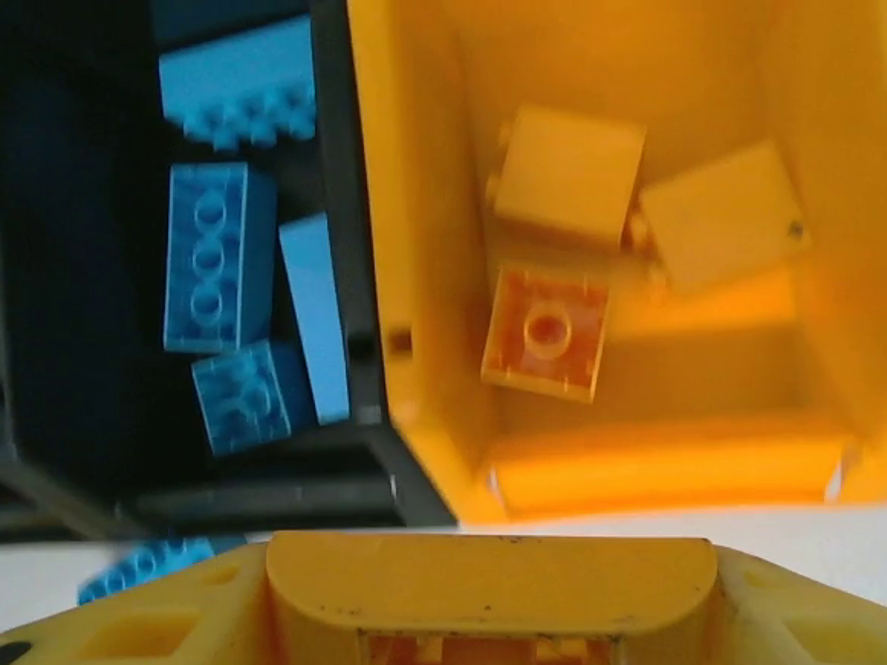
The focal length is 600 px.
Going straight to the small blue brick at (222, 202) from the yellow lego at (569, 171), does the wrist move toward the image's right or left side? left
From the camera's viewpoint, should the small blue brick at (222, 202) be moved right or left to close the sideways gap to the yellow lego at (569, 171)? right
